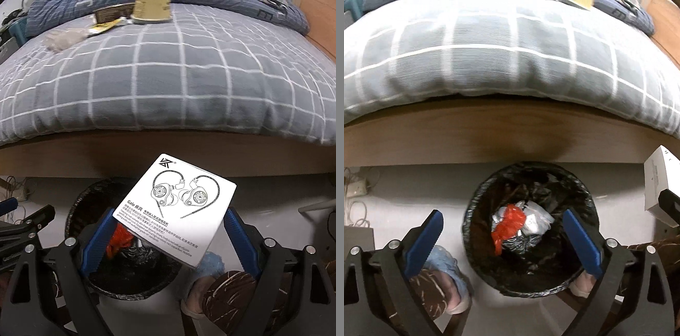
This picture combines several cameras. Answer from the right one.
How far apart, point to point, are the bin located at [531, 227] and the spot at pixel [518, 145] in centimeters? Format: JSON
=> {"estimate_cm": 33}
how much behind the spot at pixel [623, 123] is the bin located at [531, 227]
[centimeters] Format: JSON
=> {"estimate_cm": 29}
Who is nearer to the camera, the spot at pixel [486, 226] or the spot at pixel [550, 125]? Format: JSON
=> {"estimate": "spot at pixel [550, 125]"}
